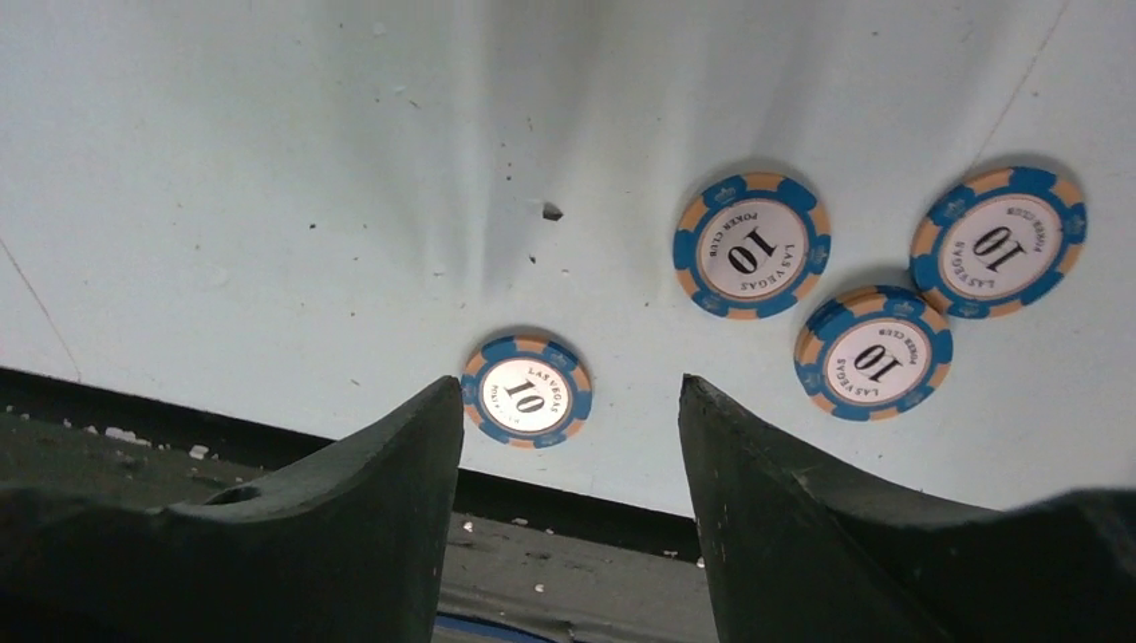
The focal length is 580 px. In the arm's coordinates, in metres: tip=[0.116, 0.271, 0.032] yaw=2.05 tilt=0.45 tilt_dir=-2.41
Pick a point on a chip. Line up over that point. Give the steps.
Chip: pixel (1000, 235)
Spot straight below the gripper: (579, 350)
Offset right in the picture ≈ 0.104 m
Offset up in the picture ≈ 0.038 m
Picture right, in the arm's axes = (cos(yaw), sin(yaw)) = (cos(2.05), sin(2.05)) = (-0.461, 0.887)
Picture up, in the arm's axes = (-sin(yaw), cos(yaw)) = (-0.887, -0.461)
Move = offset right × picture right + offset up × picture up = 0.104 × (-0.461, 0.887) + 0.038 × (-0.887, -0.461) = (-0.082, 0.075) m
Target = tip + move = (0.116, 0.271) + (-0.082, 0.075) = (0.034, 0.346) m
Distance to move = √((-0.082)² + 0.075²) = 0.111 m
Already lined up (within 0.02 m)? 0.111 ≥ 0.02, so no
